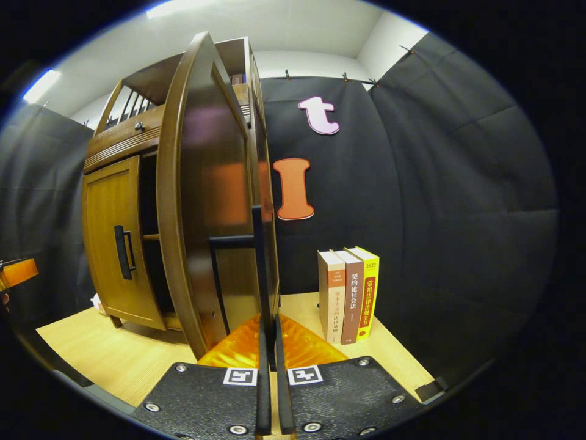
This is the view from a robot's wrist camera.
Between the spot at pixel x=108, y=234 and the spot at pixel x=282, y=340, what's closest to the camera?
The spot at pixel x=282, y=340.
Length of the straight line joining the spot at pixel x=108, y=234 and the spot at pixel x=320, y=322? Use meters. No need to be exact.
0.75 meters.
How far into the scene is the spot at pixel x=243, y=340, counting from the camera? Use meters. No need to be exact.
0.09 meters.
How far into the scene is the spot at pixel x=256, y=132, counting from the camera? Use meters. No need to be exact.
0.39 meters.
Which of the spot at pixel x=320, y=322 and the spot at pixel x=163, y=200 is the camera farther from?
The spot at pixel x=320, y=322.
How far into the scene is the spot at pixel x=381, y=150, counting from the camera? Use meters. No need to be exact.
0.92 meters.
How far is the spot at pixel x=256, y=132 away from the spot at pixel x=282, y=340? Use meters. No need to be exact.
0.43 meters.
